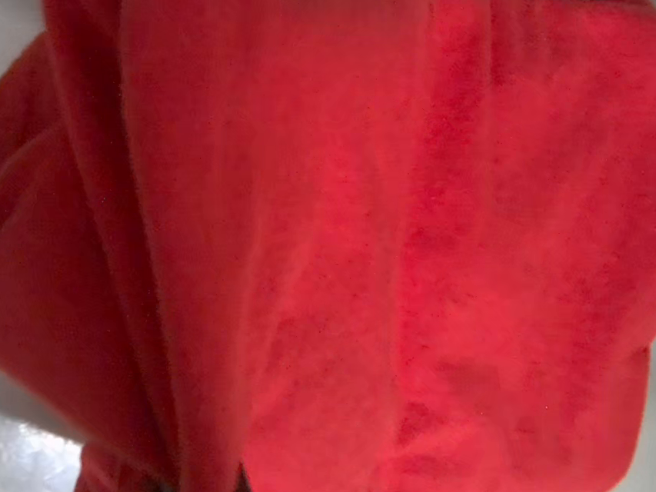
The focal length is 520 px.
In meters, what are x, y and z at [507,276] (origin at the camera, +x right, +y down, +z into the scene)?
(0.060, 0.008, 0.205)

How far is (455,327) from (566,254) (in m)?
0.048

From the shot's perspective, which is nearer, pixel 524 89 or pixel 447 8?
pixel 447 8

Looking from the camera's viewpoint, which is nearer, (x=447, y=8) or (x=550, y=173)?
(x=447, y=8)

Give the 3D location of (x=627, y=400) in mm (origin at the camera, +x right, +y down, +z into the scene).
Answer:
(116, 55, 254)

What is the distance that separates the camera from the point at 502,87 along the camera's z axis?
0.177 m

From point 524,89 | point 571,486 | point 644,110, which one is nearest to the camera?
point 524,89

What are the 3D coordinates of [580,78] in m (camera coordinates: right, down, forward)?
(0.080, -0.053, 0.189)

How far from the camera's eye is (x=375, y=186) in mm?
151

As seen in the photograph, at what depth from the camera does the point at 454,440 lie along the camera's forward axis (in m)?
0.215

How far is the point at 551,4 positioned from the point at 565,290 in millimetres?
96

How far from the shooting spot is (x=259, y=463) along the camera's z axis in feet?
0.436

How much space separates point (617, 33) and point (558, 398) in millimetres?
127

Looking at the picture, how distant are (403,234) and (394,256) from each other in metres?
0.012

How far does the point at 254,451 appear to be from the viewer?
13.1 centimetres

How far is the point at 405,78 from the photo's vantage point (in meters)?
0.155

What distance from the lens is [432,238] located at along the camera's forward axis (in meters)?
0.185

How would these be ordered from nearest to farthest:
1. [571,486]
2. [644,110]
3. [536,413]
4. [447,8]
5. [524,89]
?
1. [447,8]
2. [524,89]
3. [644,110]
4. [536,413]
5. [571,486]

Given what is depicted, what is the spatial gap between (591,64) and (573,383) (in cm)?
11.4

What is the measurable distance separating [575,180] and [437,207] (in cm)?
5.5

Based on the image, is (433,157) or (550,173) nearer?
(433,157)

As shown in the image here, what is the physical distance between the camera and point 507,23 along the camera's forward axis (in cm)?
17.2

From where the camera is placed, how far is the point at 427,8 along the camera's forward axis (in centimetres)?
15.7
